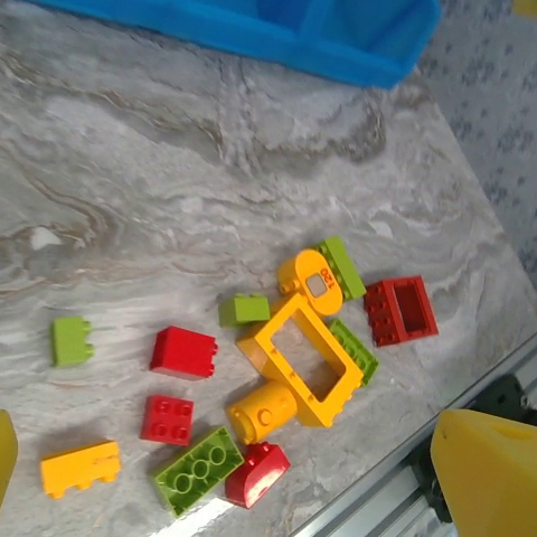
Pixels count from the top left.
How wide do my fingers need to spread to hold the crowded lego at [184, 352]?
1.8 inches

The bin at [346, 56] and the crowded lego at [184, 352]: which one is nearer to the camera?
the crowded lego

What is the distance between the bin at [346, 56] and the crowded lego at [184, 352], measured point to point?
14.7 inches

